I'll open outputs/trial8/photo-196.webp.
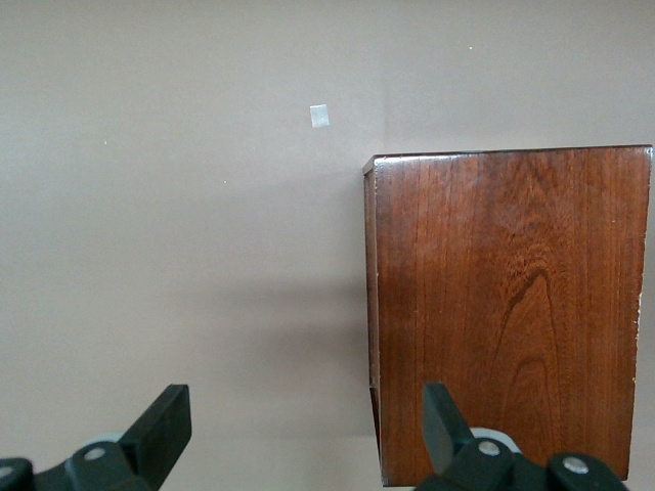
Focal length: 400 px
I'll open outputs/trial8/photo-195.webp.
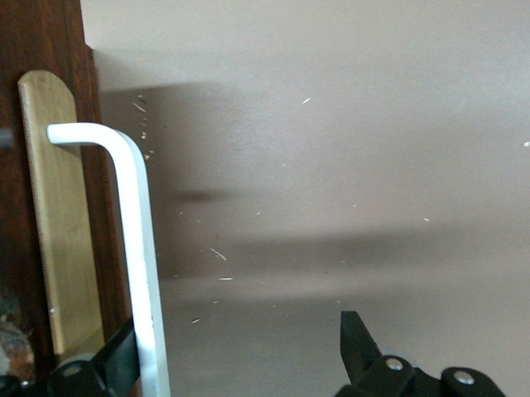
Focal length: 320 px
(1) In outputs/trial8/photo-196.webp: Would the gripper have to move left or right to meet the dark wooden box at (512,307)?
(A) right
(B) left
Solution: (A)
